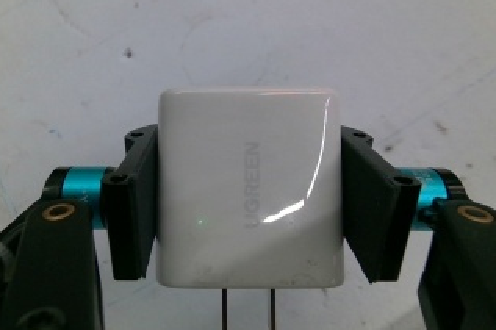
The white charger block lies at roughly 0.093 metres from the camera.
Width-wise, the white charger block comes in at 0.050 metres.
